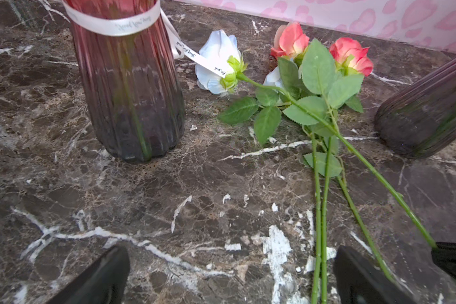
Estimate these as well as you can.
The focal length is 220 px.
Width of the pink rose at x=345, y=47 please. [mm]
48 mm
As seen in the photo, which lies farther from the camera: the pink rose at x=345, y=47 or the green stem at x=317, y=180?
The pink rose
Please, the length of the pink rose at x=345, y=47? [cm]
7.6 cm
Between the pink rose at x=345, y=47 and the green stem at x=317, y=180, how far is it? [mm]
231 mm
